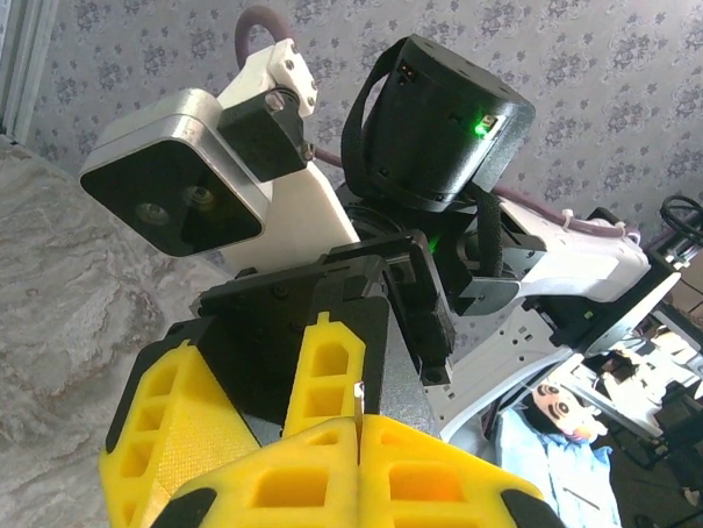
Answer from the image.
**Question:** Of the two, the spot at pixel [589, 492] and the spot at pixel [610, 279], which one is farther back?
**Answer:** the spot at pixel [589, 492]

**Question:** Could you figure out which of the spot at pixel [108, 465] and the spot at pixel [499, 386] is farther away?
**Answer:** the spot at pixel [499, 386]

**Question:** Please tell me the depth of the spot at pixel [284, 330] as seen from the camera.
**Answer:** 16.2 centimeters

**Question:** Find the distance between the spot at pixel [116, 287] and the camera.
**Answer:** 63.4 centimeters

